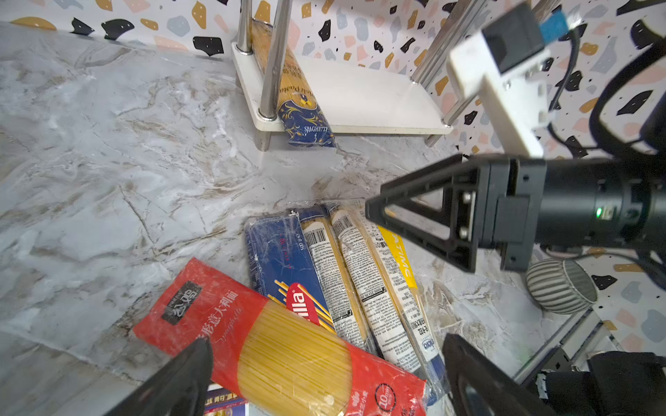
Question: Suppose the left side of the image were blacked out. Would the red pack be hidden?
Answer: Yes.

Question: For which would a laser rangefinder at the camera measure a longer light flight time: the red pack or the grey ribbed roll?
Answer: The grey ribbed roll.

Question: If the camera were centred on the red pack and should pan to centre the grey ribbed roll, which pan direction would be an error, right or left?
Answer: Left.

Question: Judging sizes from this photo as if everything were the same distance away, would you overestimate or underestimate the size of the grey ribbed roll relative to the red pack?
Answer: Underestimate.

